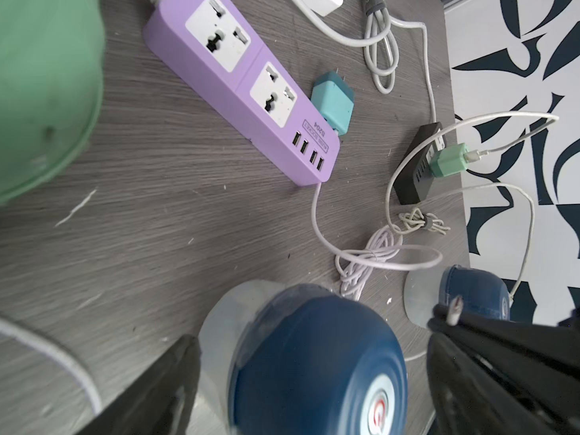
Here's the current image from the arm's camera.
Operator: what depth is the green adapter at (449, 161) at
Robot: 38.4cm
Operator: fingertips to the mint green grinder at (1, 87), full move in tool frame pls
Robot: 5.8cm to the left; 8.3cm up; 0.9cm back
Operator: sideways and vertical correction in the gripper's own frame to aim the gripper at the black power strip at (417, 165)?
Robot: 15.7cm to the right; 4.0cm down
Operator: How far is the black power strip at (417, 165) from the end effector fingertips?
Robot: 33.7cm
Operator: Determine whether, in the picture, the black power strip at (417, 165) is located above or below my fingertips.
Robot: above
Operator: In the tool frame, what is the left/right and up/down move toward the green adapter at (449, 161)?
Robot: 20.5cm to the right; 3.8cm down
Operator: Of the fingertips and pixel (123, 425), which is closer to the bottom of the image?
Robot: pixel (123, 425)
